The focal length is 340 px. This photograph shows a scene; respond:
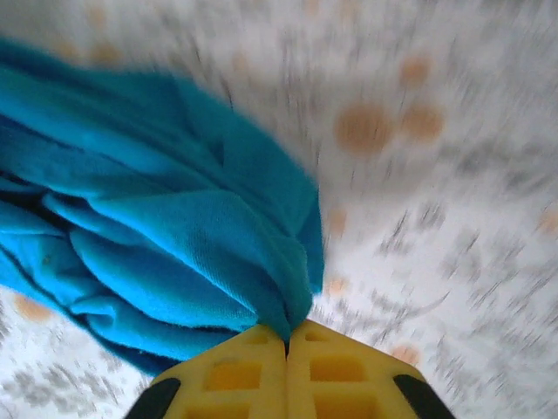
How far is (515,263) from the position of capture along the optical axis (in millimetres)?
222

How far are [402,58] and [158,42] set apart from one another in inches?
7.47

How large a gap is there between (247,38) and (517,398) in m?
0.313

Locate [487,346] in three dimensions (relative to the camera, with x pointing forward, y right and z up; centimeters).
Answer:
(22.2, 13.6, -9.0)

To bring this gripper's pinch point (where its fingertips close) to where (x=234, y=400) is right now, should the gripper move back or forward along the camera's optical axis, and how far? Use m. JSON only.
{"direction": "back", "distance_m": 0.035}

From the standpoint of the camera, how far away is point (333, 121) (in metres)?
0.246

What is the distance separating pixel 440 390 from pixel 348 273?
98 millimetres

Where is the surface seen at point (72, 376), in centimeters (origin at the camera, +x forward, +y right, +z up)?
(26.8, -16.6, -13.3)

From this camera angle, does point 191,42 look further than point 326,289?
Yes

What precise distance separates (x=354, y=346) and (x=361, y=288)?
0.553 feet

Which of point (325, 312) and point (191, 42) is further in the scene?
point (191, 42)

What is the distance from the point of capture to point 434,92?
0.236m

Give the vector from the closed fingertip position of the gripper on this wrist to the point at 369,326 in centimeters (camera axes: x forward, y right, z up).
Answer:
(14.1, 5.9, -4.5)

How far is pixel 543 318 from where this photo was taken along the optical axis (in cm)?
21.8

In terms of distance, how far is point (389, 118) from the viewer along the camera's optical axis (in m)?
0.240

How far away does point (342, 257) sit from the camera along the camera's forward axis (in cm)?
24.0

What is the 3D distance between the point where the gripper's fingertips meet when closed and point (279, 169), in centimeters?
14.9

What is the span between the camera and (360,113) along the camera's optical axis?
9.57 inches

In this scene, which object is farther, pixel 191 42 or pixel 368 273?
pixel 191 42

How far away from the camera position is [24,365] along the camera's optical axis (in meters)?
0.275

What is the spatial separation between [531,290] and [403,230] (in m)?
0.089

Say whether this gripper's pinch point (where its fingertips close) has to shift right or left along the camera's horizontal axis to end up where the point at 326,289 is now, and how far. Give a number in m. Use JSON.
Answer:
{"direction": "right", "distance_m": 0.031}

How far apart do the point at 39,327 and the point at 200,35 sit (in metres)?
0.270

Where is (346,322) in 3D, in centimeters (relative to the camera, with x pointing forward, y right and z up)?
(23.7, 4.5, -7.9)

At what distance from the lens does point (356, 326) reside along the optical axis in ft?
0.775
